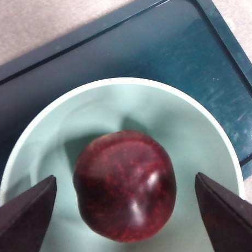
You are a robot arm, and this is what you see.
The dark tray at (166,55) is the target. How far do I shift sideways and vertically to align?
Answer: Right 0.031 m, up 0.051 m.
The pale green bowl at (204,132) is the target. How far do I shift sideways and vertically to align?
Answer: Right 0.047 m, up 0.011 m.
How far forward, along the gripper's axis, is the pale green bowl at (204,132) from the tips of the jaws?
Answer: Roughly 0.036 m.
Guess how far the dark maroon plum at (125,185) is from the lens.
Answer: Roughly 0.115 m.
